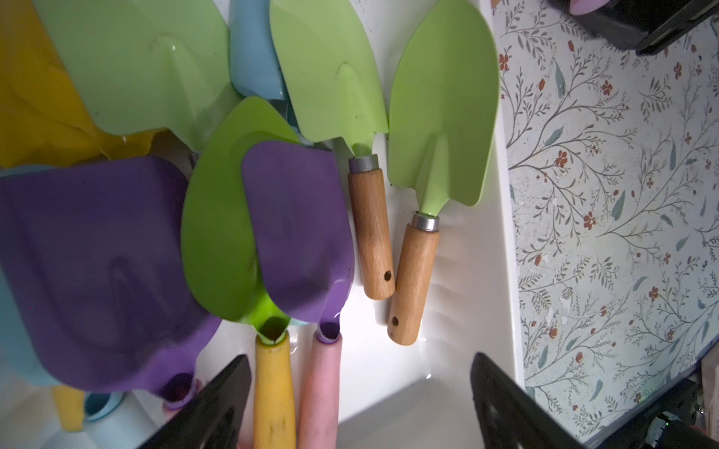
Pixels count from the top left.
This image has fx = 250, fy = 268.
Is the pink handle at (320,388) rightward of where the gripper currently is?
No.

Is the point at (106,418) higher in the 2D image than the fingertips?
No.

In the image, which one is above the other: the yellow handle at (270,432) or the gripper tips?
In the image, the gripper tips are above the yellow handle at (270,432).

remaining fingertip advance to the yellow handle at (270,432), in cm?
Roughly 1.1cm.

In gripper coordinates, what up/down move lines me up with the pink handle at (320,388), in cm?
Move the gripper 5.2cm down.

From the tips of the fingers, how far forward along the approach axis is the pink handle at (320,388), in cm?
I'd say 2.4cm.

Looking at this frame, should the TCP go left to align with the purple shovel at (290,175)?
Yes.

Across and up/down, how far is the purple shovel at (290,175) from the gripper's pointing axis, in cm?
It's 3.2cm left and 5.3cm up.

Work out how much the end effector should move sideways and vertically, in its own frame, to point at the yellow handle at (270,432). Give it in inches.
It's 1.9in left and 2.6in down.

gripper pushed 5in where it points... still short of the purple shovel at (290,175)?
No.

